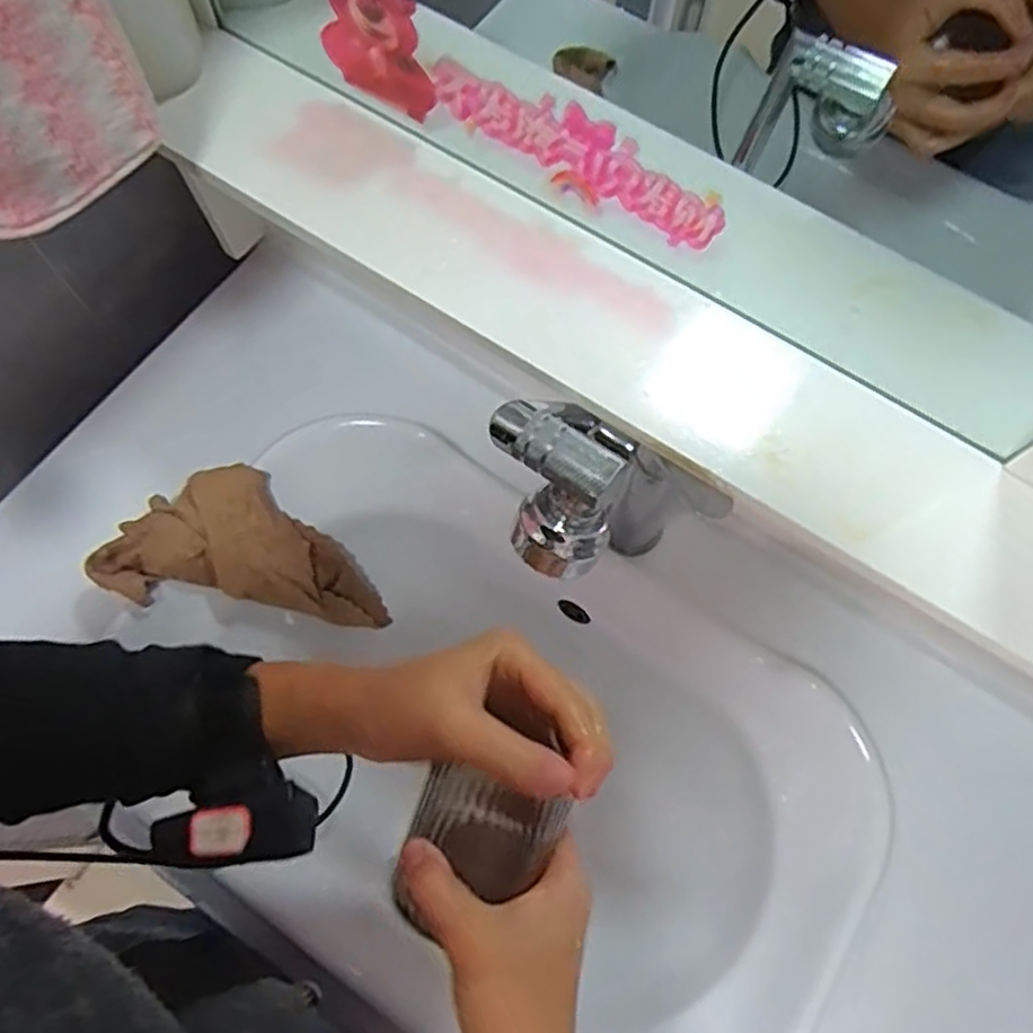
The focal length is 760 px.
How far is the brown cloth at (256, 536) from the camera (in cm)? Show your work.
Edge pixels: (83, 566), (381, 596)
True size ≈ 25.0 cm
Size in the image = √((381 - 83)² + (596 - 566)²) = 300 px
Distance = focal length · true size / size in the image = 760 · 25.0 / 300 = 63.3 cm
